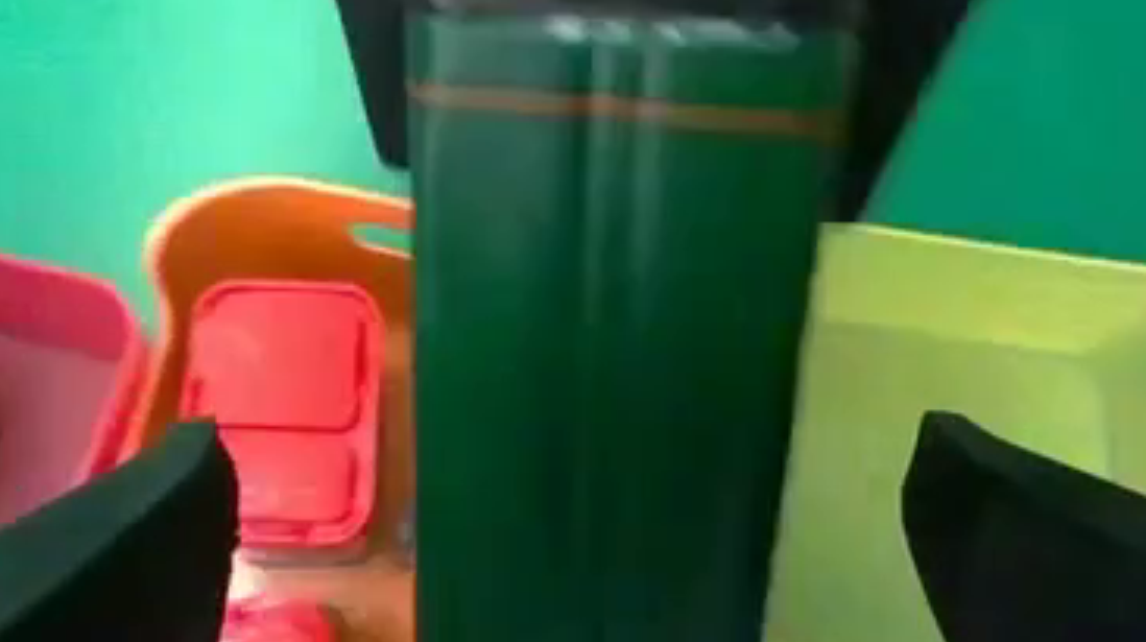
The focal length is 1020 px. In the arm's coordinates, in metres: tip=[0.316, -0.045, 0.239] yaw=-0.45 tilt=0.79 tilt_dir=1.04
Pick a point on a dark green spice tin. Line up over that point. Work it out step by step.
Dark green spice tin: pixel (621, 352)
Where the gripper would land: (569, 471)
Gap right in the image ≈ -0.003 m
Gap up in the image ≈ -0.003 m
Image right, in the arm's axes = (cos(yaw), sin(yaw)) = (cos(-0.45), sin(-0.45)) = (0.900, -0.435)
Image up, in the arm's axes = (-sin(yaw), cos(yaw)) = (0.435, 0.900)
Move = gap right * image right + gap up * image up = -0.003 * (0.900, -0.435) + (-0.003) * (0.435, 0.900) = (-0.004, -0.001) m
Goal = tip + move = (0.316, -0.045) + (-0.004, -0.001) = (0.312, -0.046) m
Length of the move = sqrt((-0.004)^2 + (-0.001)^2) = 0.004 m
Already lined up (within 0.02 m)? 0.004 < 0.02, so yes
